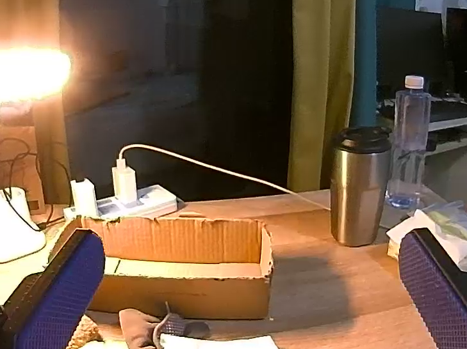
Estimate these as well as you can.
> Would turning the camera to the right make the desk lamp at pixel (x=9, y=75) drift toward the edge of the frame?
yes
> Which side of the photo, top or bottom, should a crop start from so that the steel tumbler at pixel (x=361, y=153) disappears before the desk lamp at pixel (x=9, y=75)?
bottom
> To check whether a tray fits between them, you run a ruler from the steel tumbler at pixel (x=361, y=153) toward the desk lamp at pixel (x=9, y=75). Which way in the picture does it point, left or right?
left
